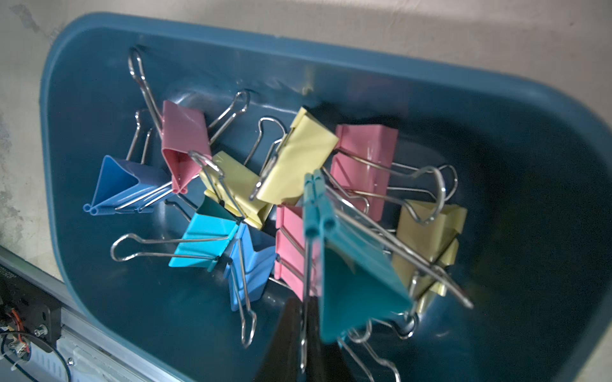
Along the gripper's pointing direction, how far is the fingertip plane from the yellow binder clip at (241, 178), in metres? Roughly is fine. 0.07 m
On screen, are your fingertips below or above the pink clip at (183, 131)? below
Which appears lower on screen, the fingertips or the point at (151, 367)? the point at (151, 367)
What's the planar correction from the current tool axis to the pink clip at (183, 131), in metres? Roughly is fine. left: 0.07 m; up: 0.06 m
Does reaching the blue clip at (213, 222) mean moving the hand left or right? left
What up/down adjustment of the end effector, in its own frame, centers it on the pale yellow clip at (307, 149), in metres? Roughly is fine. up: 0.05 m
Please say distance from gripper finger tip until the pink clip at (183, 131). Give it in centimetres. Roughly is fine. 12 cm
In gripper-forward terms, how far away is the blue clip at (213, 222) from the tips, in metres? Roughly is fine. 0.06 m
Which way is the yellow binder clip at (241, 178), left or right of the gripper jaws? left
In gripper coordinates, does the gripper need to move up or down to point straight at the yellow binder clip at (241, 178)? up
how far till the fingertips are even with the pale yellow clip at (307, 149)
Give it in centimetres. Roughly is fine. 5 cm
